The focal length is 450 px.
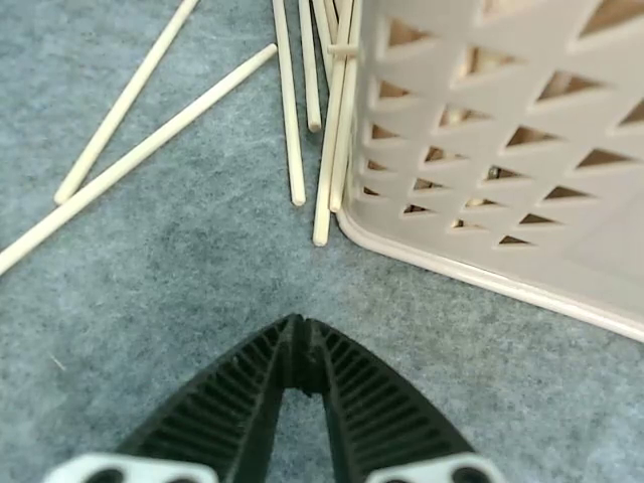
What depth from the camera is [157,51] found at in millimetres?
219

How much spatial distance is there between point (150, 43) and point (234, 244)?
0.395 ft

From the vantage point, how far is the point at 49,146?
0.192 m

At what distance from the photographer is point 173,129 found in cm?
19.7

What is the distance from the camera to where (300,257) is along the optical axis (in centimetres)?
17.4

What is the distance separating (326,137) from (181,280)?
83 millimetres

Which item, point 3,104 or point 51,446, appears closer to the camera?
point 51,446

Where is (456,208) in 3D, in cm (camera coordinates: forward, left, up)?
(13.6, -3.7, 1.0)

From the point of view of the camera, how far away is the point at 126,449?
0.078 metres

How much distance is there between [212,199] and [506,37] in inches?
5.17

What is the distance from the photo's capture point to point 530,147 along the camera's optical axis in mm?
102

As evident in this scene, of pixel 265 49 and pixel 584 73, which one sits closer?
pixel 584 73

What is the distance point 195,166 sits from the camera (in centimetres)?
19.1

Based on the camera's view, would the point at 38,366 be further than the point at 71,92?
No

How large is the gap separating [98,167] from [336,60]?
0.113m

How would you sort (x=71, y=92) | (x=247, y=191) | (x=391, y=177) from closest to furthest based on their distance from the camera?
1. (x=391, y=177)
2. (x=247, y=191)
3. (x=71, y=92)

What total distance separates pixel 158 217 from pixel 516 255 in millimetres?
133

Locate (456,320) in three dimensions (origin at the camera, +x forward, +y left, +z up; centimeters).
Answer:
(16.4, -4.4, -2.8)

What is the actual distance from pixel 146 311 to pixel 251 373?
0.075 m

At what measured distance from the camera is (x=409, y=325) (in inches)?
6.41

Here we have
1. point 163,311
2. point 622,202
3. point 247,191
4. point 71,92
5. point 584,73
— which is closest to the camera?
point 584,73

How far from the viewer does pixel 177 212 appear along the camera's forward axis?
180 mm

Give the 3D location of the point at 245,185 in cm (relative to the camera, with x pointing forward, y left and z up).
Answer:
(18.7, 3.7, 2.3)
